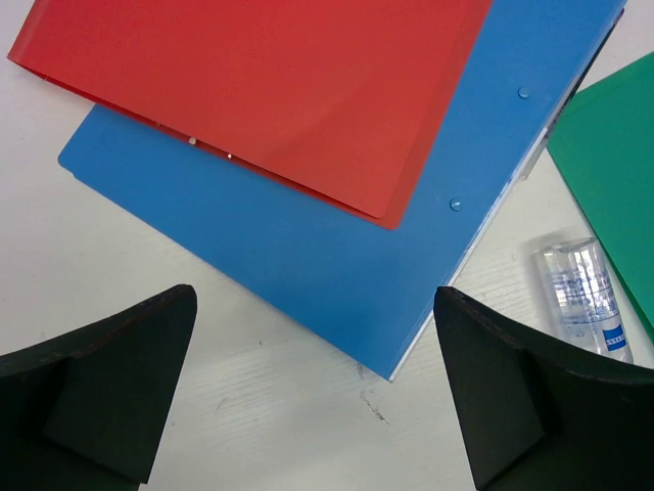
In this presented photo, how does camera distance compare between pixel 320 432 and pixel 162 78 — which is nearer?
pixel 162 78

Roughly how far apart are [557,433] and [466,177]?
7.94 inches

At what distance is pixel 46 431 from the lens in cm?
7.3

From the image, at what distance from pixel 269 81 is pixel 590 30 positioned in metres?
0.210

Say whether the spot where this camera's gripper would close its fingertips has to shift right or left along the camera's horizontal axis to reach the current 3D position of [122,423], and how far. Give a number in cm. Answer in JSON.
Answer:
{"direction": "left", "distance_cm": 4.6}

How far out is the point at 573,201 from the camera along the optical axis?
0.270m

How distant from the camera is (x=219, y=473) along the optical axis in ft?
0.808

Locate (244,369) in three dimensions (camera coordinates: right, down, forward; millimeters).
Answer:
(-53, 74, 249)

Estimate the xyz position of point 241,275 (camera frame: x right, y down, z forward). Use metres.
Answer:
(-0.054, 0.015, 0.244)

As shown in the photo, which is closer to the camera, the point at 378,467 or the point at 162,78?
the point at 162,78

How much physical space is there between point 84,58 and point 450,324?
0.804ft

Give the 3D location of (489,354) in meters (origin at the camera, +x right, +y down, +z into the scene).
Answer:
(0.040, 0.026, 0.099)

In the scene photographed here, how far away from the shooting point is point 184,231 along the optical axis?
0.243 m

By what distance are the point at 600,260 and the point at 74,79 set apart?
33.2cm

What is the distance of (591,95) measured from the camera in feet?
0.895

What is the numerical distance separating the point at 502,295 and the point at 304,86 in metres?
0.184

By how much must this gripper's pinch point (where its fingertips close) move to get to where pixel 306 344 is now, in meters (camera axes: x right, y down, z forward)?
(-0.009, 0.043, 0.103)

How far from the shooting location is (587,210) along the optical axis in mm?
269

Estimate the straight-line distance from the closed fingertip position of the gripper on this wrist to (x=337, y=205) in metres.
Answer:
0.105

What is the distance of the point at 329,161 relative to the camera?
0.240m

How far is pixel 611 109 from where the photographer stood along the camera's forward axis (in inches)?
10.76

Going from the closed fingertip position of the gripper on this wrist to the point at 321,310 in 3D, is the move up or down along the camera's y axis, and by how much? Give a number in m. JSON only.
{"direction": "down", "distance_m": 0.020}

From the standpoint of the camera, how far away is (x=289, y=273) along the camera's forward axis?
24.5cm

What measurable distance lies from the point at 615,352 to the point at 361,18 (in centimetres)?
25.6
